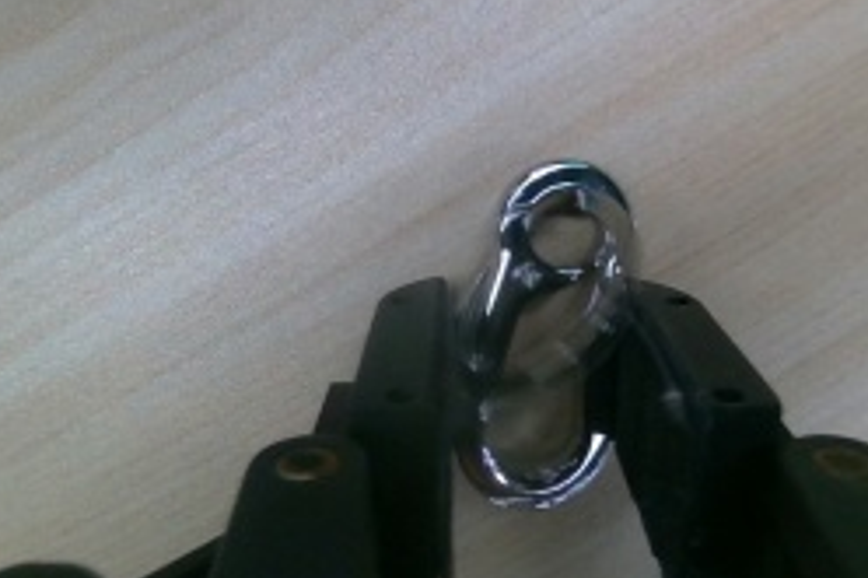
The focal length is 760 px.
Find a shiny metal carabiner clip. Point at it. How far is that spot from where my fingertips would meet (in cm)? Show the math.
Where the fingertips would meet: at (527, 345), depth ≈ 11.4 cm
Shiny metal carabiner clip: at (540, 313), depth ≈ 9.2 cm
Forward = object depth - fingertip depth = 9.2 - 11.4 = -2.2 cm
Right of the fingertips ≈ 0.0 cm
Down from the fingertips ≈ -0.5 cm
Total distance = √(forward² + right² + down²) = √((-2.2)² + 0.0² + (-0.5)²) = 2.3 cm
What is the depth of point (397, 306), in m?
0.099
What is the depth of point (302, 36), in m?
0.108
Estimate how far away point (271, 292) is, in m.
0.111
